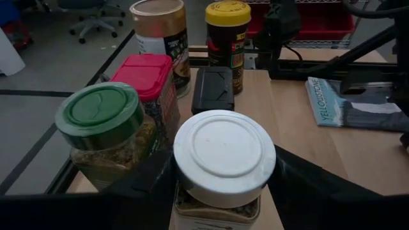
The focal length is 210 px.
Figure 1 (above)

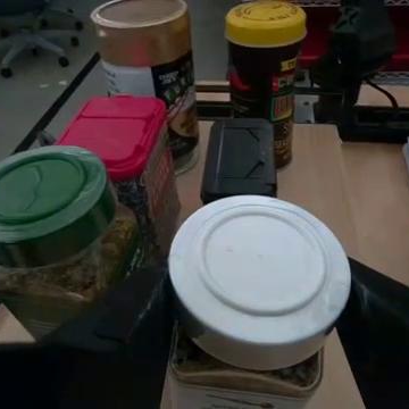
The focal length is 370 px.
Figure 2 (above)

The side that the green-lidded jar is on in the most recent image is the left.
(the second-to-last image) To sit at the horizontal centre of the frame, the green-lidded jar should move right.
